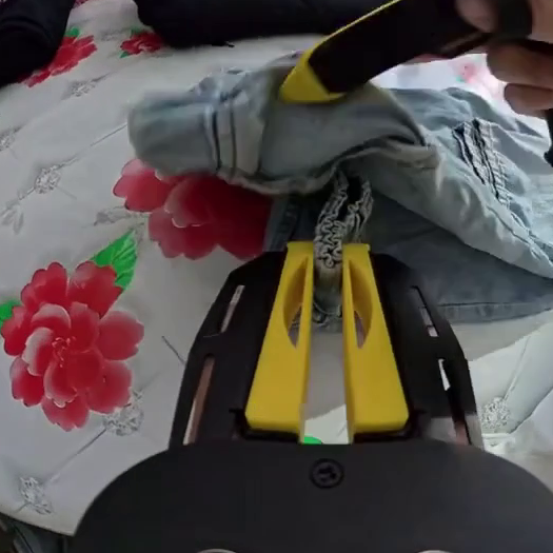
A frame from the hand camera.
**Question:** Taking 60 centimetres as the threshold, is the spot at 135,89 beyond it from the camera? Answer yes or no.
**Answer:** No.

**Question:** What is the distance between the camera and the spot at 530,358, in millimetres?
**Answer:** 209

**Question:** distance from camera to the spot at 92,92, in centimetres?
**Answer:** 27.0

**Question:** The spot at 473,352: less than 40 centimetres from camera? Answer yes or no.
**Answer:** Yes.

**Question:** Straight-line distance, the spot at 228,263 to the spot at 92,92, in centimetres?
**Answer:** 27.5

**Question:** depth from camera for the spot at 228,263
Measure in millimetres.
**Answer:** 221

